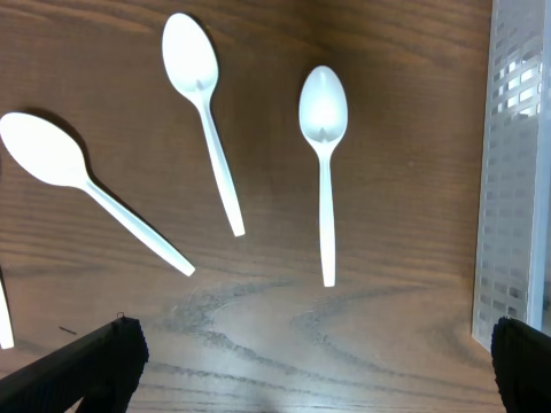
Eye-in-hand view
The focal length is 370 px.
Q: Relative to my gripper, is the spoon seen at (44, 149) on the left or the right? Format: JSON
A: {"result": "left"}
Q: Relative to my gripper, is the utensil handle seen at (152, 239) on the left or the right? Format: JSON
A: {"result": "left"}
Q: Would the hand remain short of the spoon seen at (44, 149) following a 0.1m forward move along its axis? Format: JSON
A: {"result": true}
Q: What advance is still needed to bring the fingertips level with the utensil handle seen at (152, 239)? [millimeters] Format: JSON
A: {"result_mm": 171}
